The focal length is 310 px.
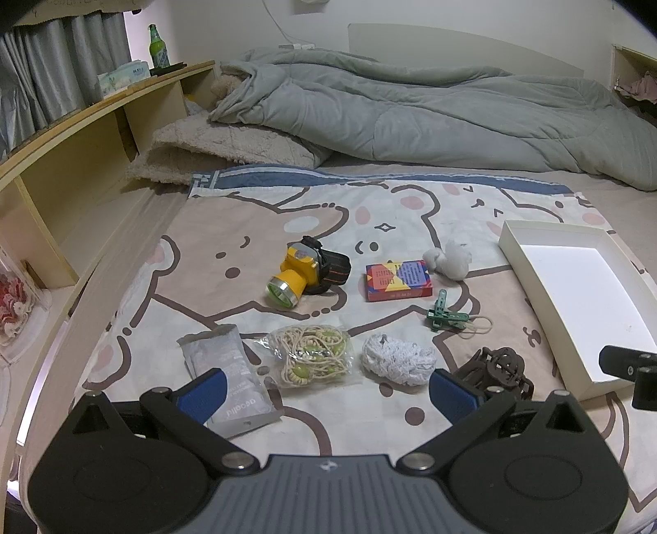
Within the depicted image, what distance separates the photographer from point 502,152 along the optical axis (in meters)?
0.69

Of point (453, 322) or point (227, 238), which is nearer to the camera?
point (453, 322)

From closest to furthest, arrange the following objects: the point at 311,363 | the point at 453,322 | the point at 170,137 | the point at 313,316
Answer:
the point at 311,363 → the point at 453,322 → the point at 313,316 → the point at 170,137

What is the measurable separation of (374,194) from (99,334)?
1.872 feet

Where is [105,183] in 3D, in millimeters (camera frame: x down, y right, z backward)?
(-384, -725, -749)

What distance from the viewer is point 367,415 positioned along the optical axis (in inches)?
12.13

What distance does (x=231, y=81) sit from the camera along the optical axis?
0.60m

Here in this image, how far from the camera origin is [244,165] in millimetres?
643

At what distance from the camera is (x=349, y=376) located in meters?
0.34

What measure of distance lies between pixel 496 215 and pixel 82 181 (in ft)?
3.58

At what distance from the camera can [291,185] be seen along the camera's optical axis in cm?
64.0

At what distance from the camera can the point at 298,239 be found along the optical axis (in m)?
0.54

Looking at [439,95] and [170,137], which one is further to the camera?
[439,95]

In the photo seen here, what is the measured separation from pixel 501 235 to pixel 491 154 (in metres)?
0.40

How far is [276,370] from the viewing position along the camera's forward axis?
0.34 meters

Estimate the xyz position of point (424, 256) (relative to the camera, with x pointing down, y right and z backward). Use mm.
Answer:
(-69, 145, -449)

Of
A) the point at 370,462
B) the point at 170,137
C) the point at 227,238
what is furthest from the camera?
the point at 170,137

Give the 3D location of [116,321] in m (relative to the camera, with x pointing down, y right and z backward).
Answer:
(0.029, -0.306, -0.365)

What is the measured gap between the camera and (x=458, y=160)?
0.71 m

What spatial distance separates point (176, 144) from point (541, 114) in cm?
107.4

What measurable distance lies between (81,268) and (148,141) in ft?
2.15

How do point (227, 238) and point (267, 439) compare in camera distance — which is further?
point (227, 238)

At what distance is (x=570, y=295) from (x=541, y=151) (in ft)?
1.92
